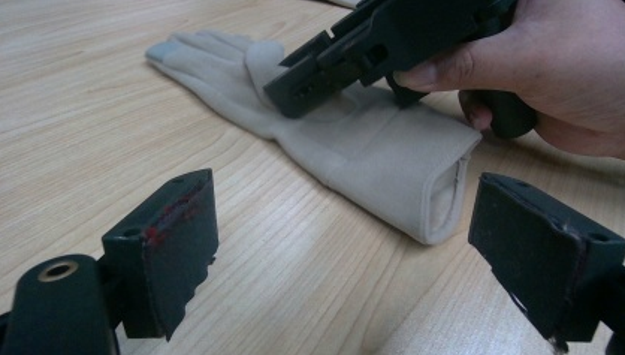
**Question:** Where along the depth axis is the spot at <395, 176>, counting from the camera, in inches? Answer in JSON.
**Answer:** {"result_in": 6.4}

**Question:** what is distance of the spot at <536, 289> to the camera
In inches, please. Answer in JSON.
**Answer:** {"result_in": 2.9}

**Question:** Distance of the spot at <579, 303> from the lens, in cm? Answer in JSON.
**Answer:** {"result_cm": 6.5}

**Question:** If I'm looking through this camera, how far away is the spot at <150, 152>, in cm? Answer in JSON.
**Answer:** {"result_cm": 17.9}

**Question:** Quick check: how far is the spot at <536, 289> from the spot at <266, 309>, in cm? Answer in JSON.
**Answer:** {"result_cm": 8.9}

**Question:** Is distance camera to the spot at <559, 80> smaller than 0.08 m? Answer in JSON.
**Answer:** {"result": false}

